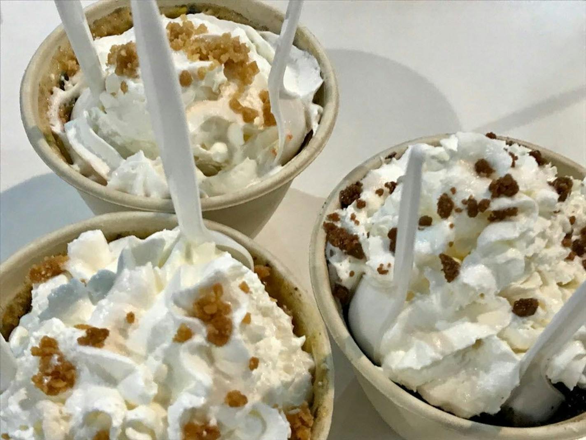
I'm curious how long the caramel crumble piece at (214, 314) is. Measure in cm.
2 centimeters

Which is the bigger of the two objects in reality, the crumb topping cluster at (52, 368) or the whipped cream at (208, 114)?
the whipped cream

What's the distance from my viewpoint to the crumb topping cluster at (52, 368) in cm?
28 centimeters

Give the depth of the whipped cream at (208, 114) relative to the camera. Measure in cm.
36 centimeters

What's the camera's distance to the plastic spoon handle at (405, 230) in cm?
28 centimeters

